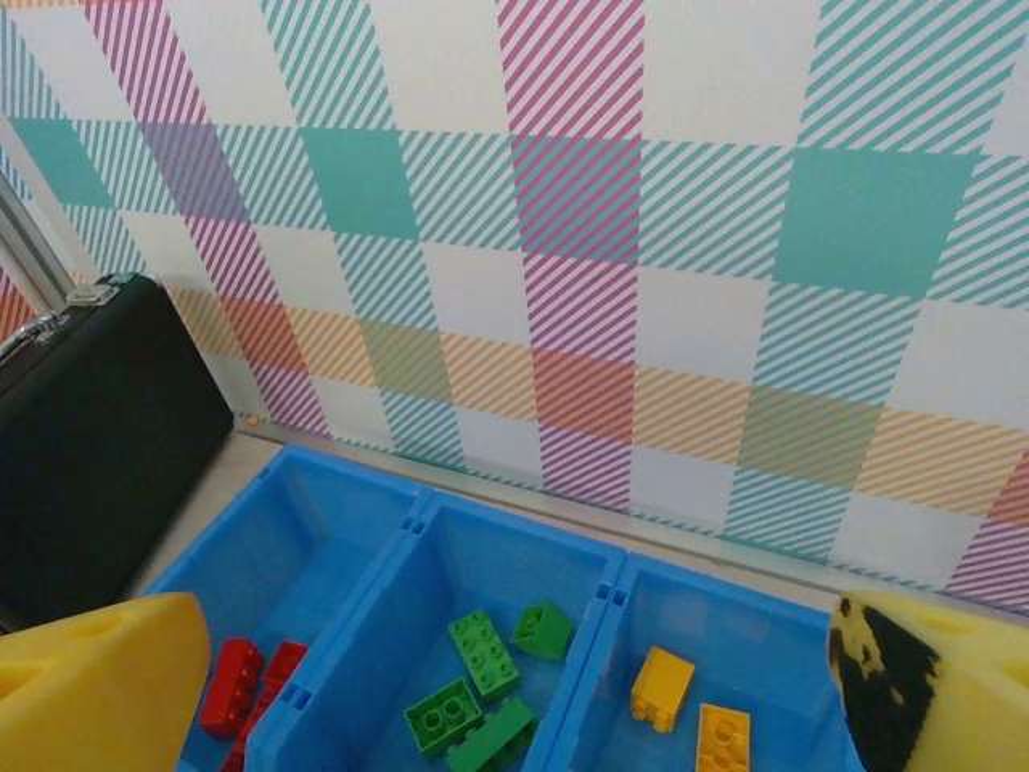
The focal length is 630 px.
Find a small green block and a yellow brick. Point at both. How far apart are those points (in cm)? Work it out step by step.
Small green block: at (479, 647), depth ≈ 48.5 cm
Yellow brick: at (663, 682), depth ≈ 44.0 cm
Difference in the image plane ≈ 13.1 cm
Depth difference = 48.5 − 44.0 = 4.5 cm
Distance = √(difference in the image plane² + depth difference²) = √(13.1² + 4.5²) = 13.9 cm
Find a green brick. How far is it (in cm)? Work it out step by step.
Pixel: (441, 719)
Edges: (415, 737), (474, 701)
Span in the image = √((474 − 415)² + (737 − 701)²) = 69 px
Actual span ≈ 4.8 cm
Depth = focal length × actual span ÷ span in the image = 630 × 4.8 ÷ 69 = 43.8 cm
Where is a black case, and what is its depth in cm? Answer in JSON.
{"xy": [116, 417], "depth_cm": 55.1}
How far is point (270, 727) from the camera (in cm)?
36.7
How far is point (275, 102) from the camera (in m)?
0.469
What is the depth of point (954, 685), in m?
0.068
